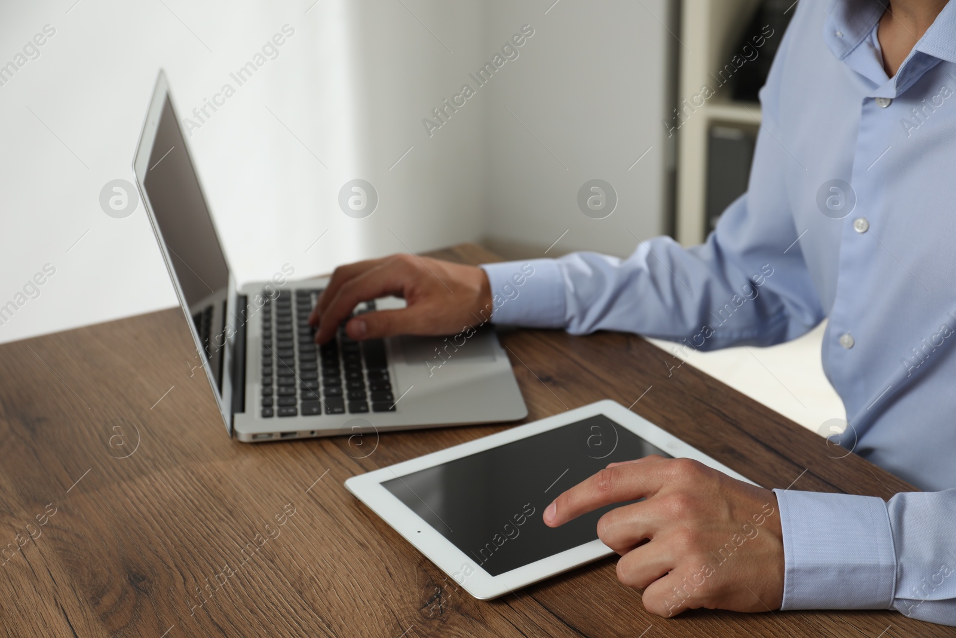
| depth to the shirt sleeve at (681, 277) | 1092 mm |
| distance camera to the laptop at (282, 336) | 1027 mm |
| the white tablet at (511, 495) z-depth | 821 mm |
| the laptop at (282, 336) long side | 338 mm |
